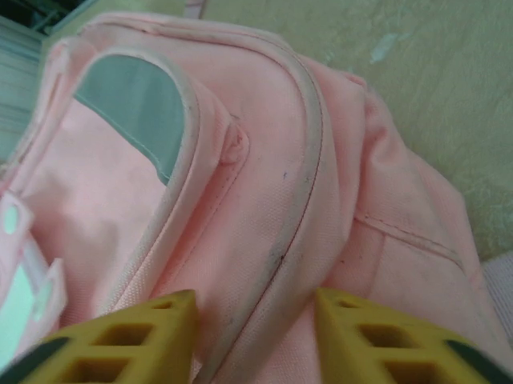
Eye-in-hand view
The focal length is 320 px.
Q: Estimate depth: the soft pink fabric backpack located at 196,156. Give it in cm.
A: roughly 9.6 cm
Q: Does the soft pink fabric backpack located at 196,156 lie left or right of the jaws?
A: left
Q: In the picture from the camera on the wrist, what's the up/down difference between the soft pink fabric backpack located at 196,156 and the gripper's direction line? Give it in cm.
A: up 3.9 cm
